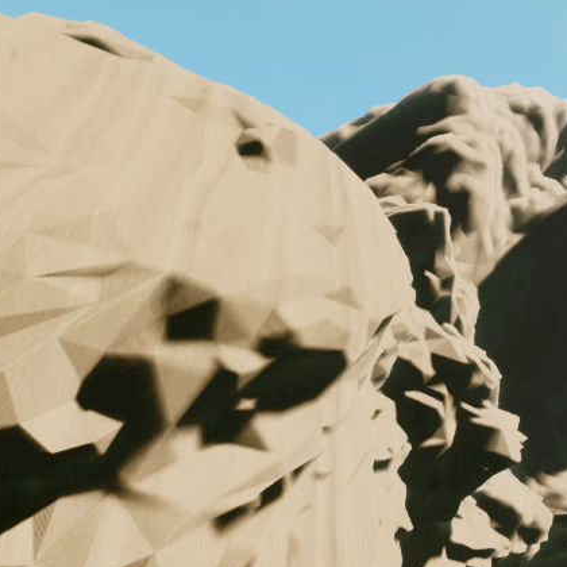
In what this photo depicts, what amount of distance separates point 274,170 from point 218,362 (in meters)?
4.93

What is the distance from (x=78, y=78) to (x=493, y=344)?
2718cm

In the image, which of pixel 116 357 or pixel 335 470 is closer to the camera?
pixel 116 357

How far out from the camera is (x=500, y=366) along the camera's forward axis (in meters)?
28.2

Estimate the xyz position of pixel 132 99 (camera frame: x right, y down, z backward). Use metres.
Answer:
(-3.02, -3.76, -8.90)

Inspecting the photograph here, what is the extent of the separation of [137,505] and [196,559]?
1017 mm

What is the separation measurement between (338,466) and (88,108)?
26.4 ft

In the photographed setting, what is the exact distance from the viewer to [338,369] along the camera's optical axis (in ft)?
25.4

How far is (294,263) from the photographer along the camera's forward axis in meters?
6.91

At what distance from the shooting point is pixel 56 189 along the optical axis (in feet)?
20.0

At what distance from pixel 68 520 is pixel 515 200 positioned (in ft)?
94.4

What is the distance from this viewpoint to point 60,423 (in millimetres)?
5187

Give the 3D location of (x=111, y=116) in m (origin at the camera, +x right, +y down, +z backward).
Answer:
(-3.20, -3.15, -8.28)

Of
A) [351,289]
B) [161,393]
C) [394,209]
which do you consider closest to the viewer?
[161,393]

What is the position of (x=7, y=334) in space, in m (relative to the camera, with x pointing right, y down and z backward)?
(-3.03, 0.55, -5.06)

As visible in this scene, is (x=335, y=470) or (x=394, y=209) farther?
(x=394, y=209)

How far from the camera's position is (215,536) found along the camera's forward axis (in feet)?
19.9

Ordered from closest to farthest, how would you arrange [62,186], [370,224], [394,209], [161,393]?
[161,393] → [62,186] → [370,224] → [394,209]

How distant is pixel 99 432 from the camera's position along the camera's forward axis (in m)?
5.32

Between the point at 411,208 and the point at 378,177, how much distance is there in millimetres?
7550

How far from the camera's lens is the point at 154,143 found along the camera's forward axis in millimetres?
8342

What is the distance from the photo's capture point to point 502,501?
2144 centimetres

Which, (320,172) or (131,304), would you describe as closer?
(131,304)
